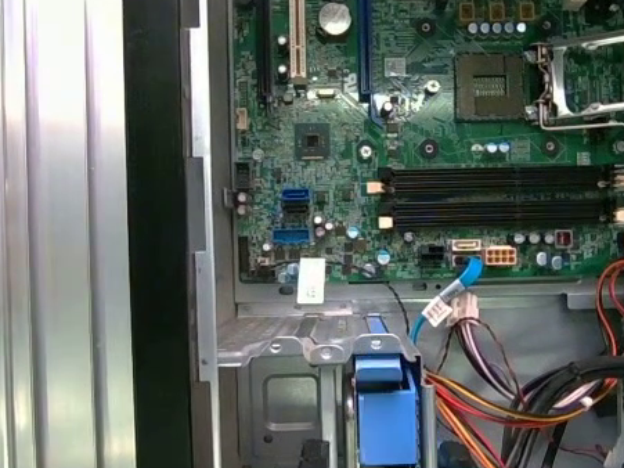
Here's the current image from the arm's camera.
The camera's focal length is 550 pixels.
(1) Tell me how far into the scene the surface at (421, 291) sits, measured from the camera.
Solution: roughly 337 millimeters
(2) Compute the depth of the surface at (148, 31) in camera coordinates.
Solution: roughly 186 millimeters
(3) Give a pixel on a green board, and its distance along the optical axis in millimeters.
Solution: (432, 121), 333 millimeters
